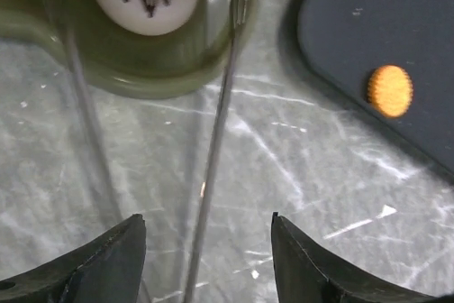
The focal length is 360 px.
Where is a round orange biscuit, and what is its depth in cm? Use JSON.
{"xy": [390, 89], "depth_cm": 32.8}
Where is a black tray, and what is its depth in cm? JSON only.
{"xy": [426, 20], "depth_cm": 35.7}
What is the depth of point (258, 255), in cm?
29.5
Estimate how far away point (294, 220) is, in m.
0.308
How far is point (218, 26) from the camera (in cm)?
25.1
